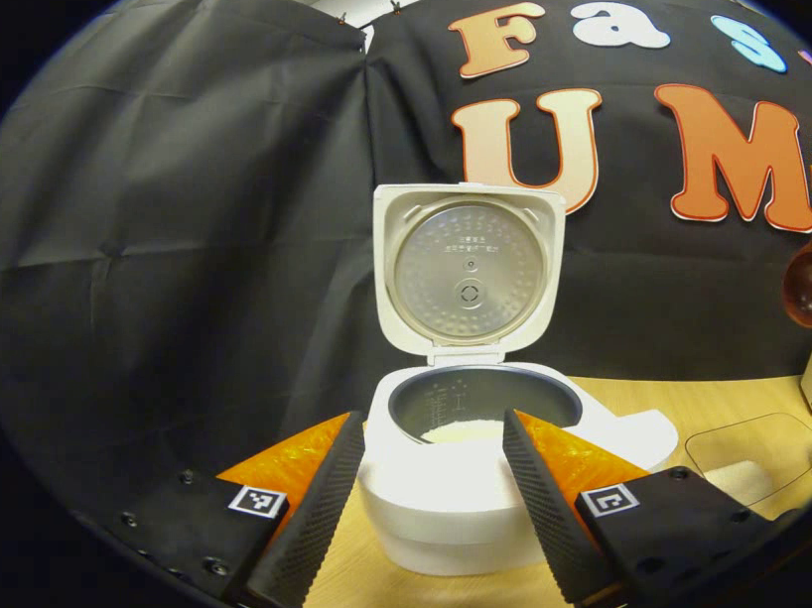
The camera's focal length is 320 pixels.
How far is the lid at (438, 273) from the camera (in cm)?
41.6
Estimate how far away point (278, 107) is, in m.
0.618
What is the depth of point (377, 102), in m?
0.838
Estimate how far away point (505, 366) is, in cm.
40.1
